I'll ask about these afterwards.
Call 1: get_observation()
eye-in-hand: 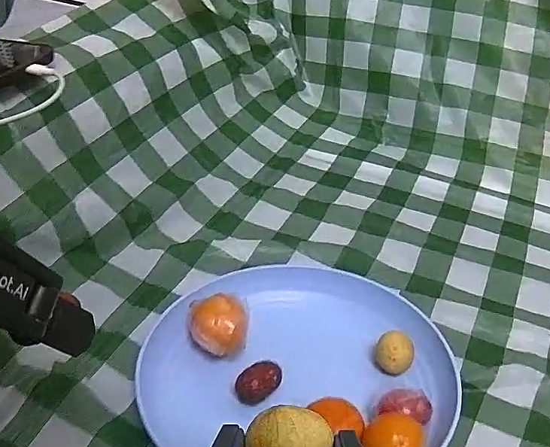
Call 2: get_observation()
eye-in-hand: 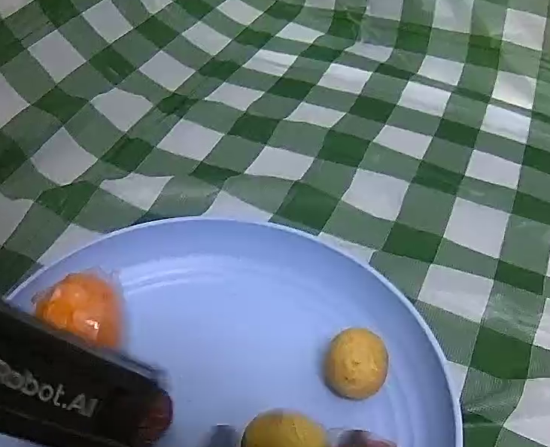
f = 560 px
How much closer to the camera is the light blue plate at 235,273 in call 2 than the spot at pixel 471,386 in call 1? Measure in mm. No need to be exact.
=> 86 mm
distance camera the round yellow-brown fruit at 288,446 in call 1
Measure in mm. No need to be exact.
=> 128 mm
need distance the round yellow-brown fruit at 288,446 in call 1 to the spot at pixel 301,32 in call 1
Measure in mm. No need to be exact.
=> 605 mm
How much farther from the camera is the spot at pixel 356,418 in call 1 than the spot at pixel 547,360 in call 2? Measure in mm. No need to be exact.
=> 58 mm
